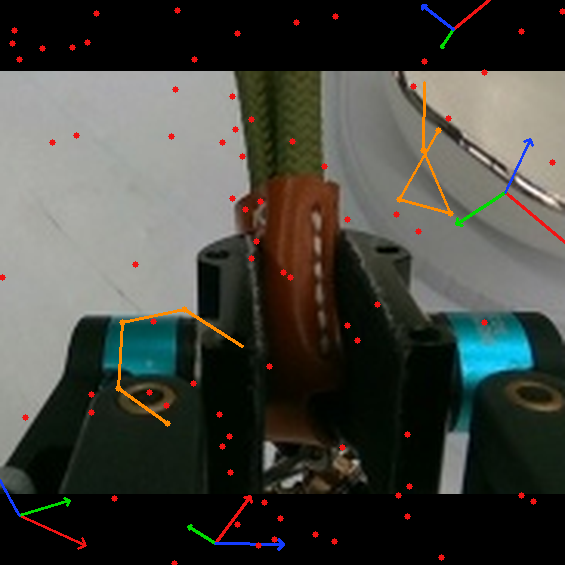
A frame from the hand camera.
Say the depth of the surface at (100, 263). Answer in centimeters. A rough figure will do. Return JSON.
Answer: {"value_cm": 24}
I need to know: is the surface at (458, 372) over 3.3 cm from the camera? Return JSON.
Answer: {"value": true}
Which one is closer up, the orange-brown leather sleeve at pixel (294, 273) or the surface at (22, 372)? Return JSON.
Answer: {"value": "orange-brown leather sleeve at pixel (294, 273)"}
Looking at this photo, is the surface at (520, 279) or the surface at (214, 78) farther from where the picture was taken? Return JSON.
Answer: {"value": "surface at (214, 78)"}
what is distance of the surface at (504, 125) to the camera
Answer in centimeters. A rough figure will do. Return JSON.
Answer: {"value_cm": 23}
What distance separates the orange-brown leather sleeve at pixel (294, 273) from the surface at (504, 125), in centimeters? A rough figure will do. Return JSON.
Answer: {"value_cm": 17}
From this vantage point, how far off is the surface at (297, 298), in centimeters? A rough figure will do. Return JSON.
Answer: {"value_cm": 9}
